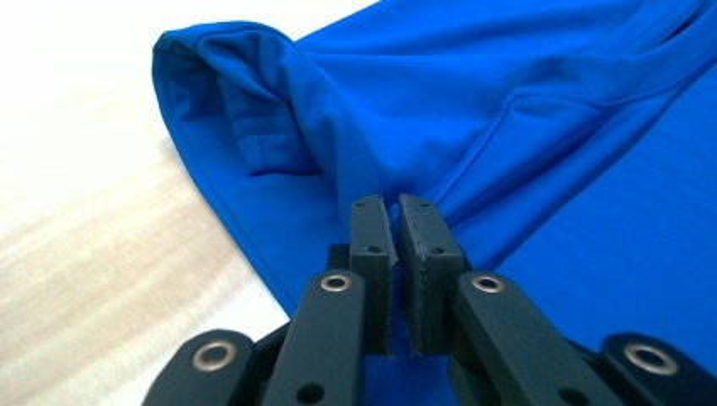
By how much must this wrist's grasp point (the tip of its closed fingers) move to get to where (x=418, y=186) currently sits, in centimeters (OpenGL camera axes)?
(1.0, 1.3, -0.4)

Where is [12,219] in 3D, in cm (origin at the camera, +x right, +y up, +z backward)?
(-11.9, -0.5, -12.5)

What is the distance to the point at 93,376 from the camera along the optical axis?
10.0cm

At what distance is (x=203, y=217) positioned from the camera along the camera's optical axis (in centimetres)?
12.5

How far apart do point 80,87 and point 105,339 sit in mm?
116

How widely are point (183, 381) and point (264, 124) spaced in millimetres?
89

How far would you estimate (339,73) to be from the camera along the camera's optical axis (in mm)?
154

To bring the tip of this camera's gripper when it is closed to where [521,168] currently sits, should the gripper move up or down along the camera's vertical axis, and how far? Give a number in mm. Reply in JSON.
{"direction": "up", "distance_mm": 19}

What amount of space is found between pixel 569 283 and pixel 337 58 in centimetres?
12.3

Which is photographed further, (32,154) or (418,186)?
(32,154)

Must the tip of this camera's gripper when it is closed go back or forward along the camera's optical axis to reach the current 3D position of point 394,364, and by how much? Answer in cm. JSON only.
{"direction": "back", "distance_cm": 2.8}

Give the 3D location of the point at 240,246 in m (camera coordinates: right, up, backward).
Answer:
(-0.036, -0.013, -0.111)

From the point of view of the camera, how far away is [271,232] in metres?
0.104

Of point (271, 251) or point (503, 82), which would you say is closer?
point (271, 251)

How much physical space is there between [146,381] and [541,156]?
141 millimetres

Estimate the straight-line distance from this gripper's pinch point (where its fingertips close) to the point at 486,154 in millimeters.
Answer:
45

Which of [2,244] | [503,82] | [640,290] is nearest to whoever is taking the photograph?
[640,290]

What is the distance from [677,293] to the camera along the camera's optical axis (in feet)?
0.318

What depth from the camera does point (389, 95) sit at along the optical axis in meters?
0.148

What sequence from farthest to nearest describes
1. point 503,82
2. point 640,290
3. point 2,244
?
1. point 503,82
2. point 2,244
3. point 640,290

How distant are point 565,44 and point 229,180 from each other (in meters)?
0.173

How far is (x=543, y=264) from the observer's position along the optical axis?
0.103 metres

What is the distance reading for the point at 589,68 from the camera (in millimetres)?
161

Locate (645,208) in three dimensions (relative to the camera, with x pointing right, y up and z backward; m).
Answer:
(0.093, -0.002, -0.118)

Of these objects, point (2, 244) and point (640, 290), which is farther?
point (2, 244)

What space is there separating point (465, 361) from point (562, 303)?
4.3cm

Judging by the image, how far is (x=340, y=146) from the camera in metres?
0.110
